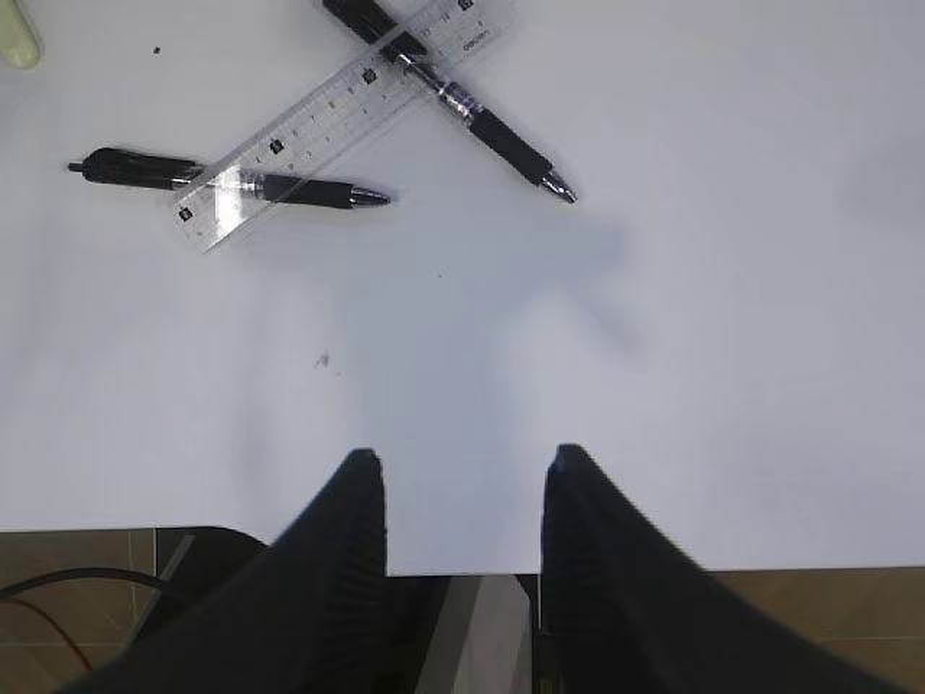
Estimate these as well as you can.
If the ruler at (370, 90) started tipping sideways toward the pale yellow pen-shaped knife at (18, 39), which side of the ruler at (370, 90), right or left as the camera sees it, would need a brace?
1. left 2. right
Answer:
1. left
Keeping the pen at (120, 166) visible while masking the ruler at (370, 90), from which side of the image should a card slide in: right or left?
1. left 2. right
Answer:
2. right
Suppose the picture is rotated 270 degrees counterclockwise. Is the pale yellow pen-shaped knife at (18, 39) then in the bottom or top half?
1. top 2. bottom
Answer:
1. top
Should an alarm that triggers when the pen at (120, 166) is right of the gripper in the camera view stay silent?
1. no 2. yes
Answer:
2. yes
